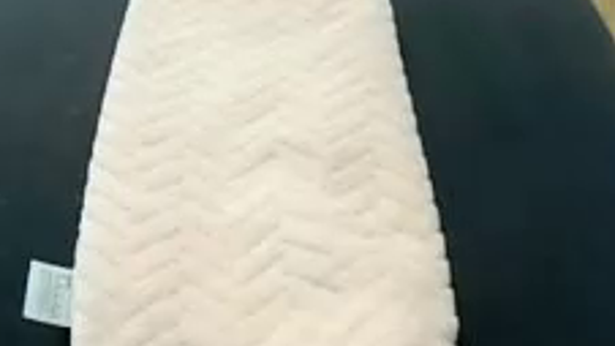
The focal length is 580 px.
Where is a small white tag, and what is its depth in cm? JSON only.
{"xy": [47, 284], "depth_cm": 25.5}
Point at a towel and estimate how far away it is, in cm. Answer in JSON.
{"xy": [265, 298], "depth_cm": 24.1}
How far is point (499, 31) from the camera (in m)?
0.439
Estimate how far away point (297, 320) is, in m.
0.235
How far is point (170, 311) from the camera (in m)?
0.233
